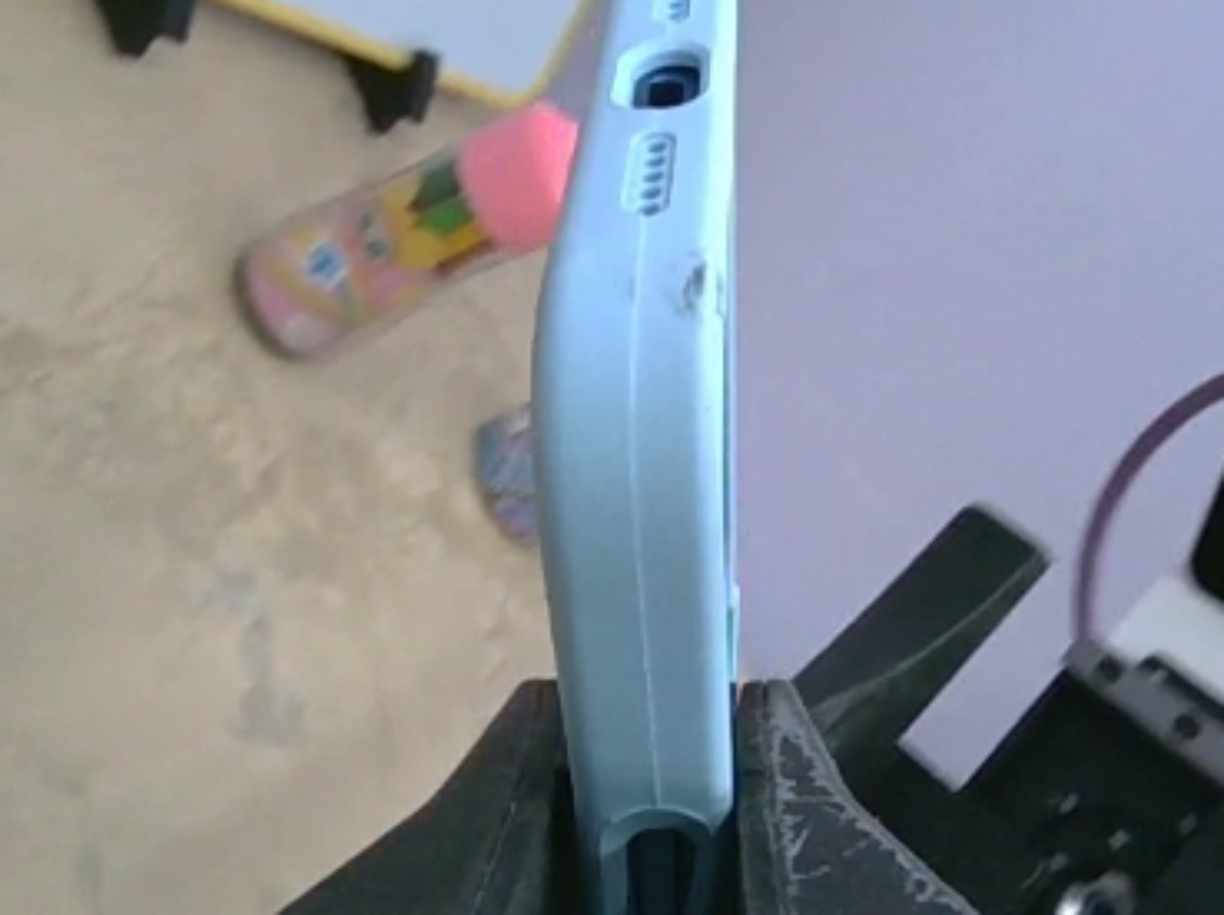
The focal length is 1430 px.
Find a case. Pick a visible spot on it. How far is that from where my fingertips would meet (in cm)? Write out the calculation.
Where the fingertips would meet: at (669, 709), depth ~ 14.8 cm
Case: at (638, 392), depth ~ 8.8 cm
Ahead = object depth - fingertip depth = 8.8 - 14.8 = -6.0 cm
Right of the fingertips ~ 0.1 cm
Down from the fingertips ~ -3.0 cm
Distance = sqrt(ahead**2 + right**2 + down**2) = sqrt((-6.0)**2 + 0.1**2 + (-3.0)**2) = 6.7 cm
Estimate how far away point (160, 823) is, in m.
0.367
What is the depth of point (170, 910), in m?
0.359
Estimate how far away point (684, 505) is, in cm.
9.1
